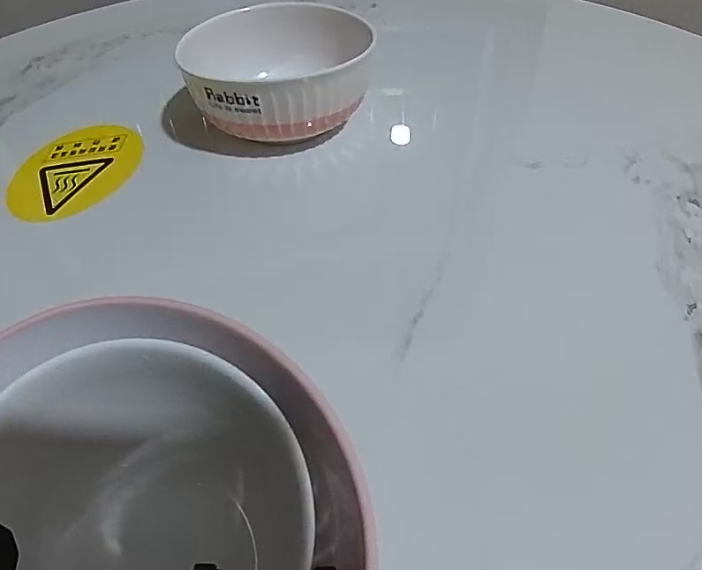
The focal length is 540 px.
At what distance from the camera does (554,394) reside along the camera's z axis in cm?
22.6

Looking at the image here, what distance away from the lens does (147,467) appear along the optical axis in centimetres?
15.2

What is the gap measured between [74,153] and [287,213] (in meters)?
0.168

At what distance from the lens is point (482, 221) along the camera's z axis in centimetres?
28.9

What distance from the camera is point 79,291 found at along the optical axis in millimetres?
257

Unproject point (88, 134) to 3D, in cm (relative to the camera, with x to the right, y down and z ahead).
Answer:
(-17.8, -11.8, 34.9)

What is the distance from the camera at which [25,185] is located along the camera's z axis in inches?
12.52

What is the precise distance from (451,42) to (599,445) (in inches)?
13.69

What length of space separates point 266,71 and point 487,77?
16.4 cm

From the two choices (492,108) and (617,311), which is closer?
(617,311)

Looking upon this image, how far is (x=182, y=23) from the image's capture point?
46.2cm

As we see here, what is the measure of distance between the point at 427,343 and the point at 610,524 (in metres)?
0.112

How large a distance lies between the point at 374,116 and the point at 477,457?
230mm

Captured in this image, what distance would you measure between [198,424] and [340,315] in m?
0.111

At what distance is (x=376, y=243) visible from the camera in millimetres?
276

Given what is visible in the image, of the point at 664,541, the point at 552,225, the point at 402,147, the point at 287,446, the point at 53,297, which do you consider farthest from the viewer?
the point at 402,147

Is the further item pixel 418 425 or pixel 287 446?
pixel 418 425

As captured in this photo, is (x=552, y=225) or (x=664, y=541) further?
(x=552, y=225)

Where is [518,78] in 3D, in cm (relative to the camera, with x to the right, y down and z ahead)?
(13.4, -16.9, 39.5)

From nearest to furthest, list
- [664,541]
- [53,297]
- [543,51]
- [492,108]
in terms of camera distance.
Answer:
[664,541], [53,297], [492,108], [543,51]

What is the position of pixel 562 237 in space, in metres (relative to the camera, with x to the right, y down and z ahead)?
(0.116, -0.031, 0.286)

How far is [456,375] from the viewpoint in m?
0.230

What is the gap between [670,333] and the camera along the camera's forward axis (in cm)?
25.1
